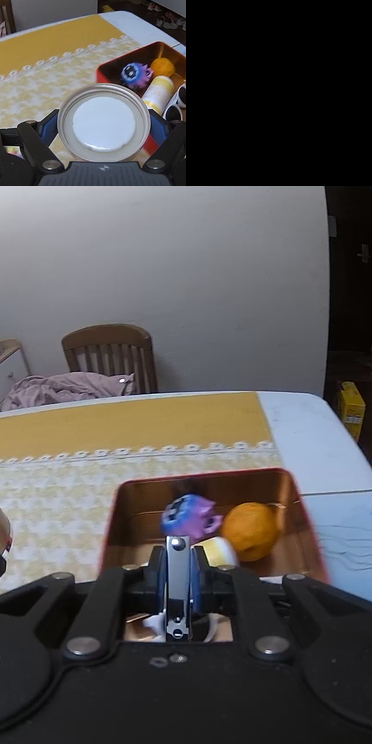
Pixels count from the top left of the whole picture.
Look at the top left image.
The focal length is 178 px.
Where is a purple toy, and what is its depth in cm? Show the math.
Location: (135, 75)
Edges: (122, 68), (148, 81)
Apparent span = √((148 − 122)² + (81 − 68)²) = 29 px
Real span ≈ 5.4 cm
Depth = focal length × real span / apparent span = 178 × 5.4 / 29 = 33.1 cm
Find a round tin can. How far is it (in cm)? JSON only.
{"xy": [103, 125], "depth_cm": 13.4}
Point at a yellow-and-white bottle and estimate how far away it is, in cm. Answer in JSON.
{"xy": [157, 94], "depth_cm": 28.3}
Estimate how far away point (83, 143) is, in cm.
12.2
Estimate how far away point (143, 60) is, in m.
0.393
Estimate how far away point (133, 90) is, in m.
0.327
